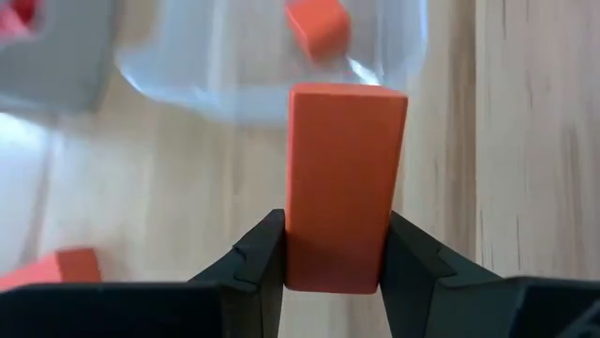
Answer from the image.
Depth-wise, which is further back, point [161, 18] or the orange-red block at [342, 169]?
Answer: point [161, 18]
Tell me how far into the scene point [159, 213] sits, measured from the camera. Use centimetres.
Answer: 21.8
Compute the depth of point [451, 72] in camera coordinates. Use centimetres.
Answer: 19.8
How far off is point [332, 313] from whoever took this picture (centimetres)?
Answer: 19.3
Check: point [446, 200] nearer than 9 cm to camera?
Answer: no
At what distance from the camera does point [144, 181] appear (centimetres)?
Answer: 22.3
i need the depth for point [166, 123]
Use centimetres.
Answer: 22.5
